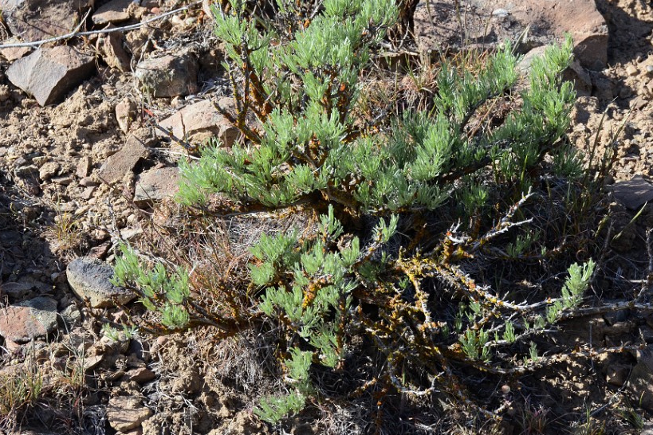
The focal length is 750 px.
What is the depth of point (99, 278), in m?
3.283
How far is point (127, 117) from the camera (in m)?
3.916
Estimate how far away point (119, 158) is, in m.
3.717
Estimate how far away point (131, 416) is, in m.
3.008
